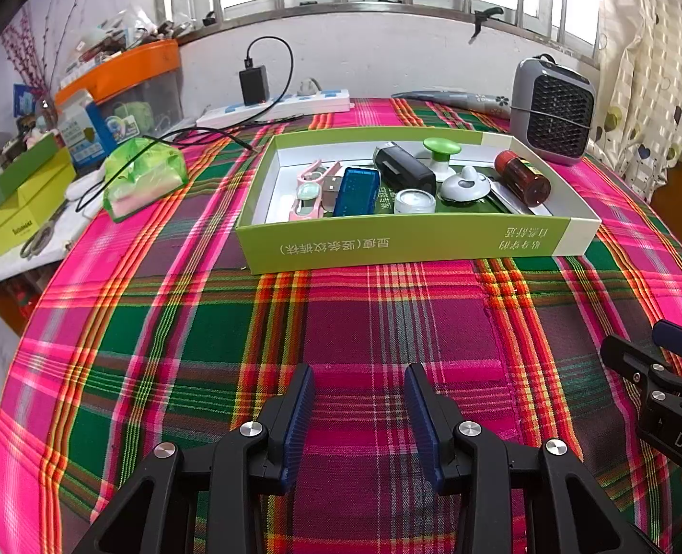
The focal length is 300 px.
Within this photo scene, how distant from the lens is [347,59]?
0.525 m

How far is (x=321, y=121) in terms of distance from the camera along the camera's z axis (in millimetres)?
376

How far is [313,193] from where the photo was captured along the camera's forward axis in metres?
0.185

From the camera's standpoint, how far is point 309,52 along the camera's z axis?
1.682 feet

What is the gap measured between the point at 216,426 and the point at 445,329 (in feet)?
0.387

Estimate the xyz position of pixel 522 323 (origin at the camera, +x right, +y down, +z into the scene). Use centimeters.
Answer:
(9.8, 2.4, 13.6)

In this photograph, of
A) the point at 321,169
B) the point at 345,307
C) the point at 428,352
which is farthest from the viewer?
the point at 321,169

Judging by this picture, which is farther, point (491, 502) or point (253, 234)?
point (253, 234)

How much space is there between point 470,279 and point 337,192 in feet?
0.327

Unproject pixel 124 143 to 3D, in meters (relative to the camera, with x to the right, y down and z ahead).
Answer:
(-0.280, -0.177, 0.277)

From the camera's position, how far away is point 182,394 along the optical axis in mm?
121

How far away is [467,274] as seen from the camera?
0.161 m

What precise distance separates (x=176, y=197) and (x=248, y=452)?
0.887 feet

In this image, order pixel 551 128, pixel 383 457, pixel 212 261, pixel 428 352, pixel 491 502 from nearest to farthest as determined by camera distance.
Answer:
pixel 491 502 → pixel 383 457 → pixel 428 352 → pixel 212 261 → pixel 551 128

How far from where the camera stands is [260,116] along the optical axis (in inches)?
15.99

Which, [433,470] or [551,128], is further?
[551,128]

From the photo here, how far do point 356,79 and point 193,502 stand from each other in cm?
72.0

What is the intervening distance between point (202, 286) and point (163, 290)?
3.1cm

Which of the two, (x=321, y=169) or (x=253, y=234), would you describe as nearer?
(x=253, y=234)

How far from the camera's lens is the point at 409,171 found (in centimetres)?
19.7

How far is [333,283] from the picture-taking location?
162 mm

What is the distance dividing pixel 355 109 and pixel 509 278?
38.7 cm

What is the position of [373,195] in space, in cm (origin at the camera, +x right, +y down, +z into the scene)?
(1.9, -4.9, 17.0)
